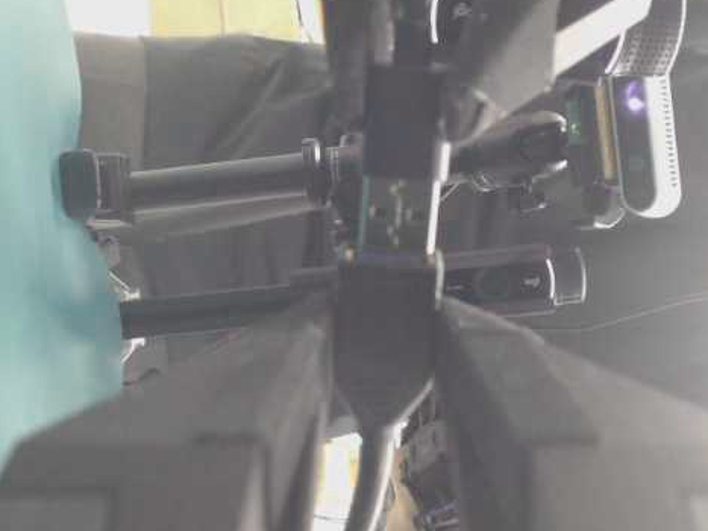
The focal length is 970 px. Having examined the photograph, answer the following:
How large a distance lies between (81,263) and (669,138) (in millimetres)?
311

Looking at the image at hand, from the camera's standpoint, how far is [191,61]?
34.02 inches

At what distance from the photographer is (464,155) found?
560 mm

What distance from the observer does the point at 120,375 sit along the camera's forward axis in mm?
535

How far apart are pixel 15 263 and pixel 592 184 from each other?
286mm

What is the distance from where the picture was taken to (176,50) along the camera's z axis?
0.87 m

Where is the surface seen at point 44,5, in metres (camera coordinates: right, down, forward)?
(-0.164, -0.138, 0.509)

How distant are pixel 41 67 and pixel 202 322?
156mm

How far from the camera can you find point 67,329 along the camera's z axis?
19.02 inches

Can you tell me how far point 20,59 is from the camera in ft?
1.55

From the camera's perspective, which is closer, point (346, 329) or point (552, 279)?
point (346, 329)

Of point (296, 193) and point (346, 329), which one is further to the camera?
point (296, 193)

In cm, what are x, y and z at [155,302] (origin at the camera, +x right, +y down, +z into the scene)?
(-10.9, 2.0, 52.7)

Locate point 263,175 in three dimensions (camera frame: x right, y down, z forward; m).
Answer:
(-0.052, -0.052, 0.551)

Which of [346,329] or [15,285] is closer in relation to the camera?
[346,329]

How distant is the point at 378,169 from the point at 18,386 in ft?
1.06

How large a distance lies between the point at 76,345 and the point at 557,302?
24.9 centimetres

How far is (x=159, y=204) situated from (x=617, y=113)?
25.7 centimetres

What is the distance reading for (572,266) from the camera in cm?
51.1

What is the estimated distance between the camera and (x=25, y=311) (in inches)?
17.57

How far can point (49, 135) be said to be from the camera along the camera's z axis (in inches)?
19.41
